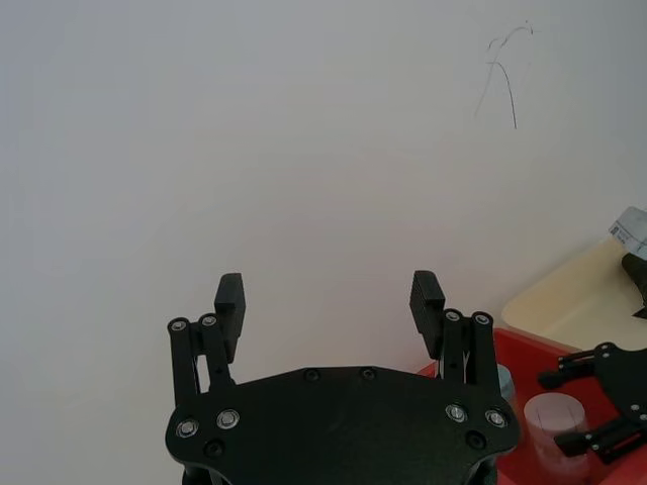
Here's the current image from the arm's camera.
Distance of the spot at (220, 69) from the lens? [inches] 16.6 inches.
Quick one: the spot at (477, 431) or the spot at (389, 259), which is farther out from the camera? The spot at (389, 259).
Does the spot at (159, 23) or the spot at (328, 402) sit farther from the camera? The spot at (159, 23).
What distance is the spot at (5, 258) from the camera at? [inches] 14.1 inches.
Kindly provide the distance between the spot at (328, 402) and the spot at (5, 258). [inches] 15.1 inches.
